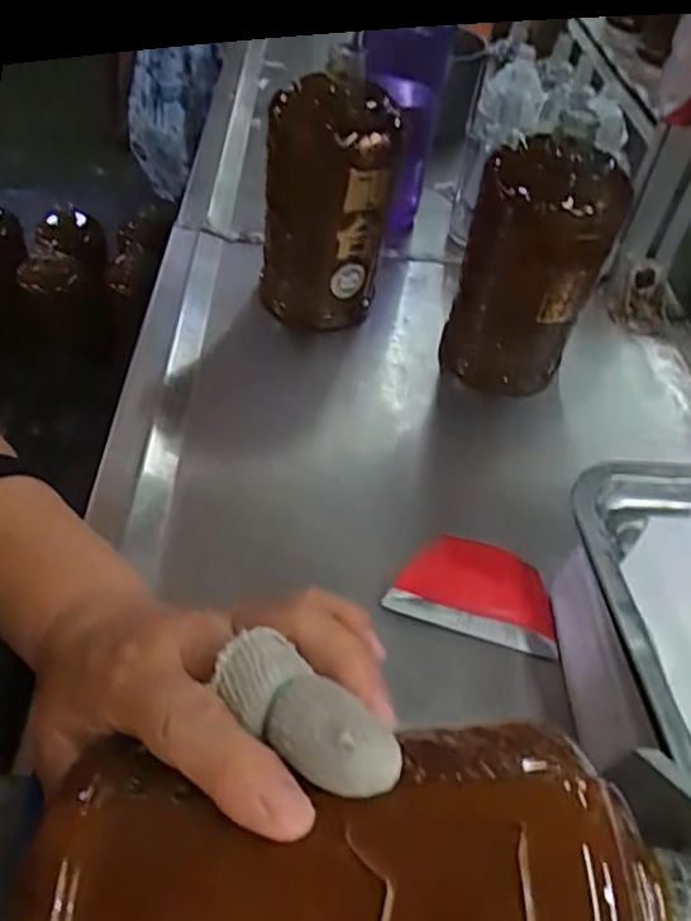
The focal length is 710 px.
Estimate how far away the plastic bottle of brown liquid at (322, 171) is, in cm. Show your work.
Opposite edges: (341, 46), (325, 330)
Actual span ≈ 20.7 cm
Span in pixels = √((341 − 325)² + (330 − 46)²) = 284 px
Depth = focal length × actual span ÷ span in pixels = 710 × 20.7 ÷ 284 = 51.8 cm
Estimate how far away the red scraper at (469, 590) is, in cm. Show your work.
Opposite edges: (381, 600), (558, 653)
Actual span ≈ 10.0 cm
Span in pixels = √((558 − 381)² + (653 − 600)²) = 185 px
Depth = focal length × actual span ÷ span in pixels = 710 × 10.0 ÷ 185 = 38.4 cm
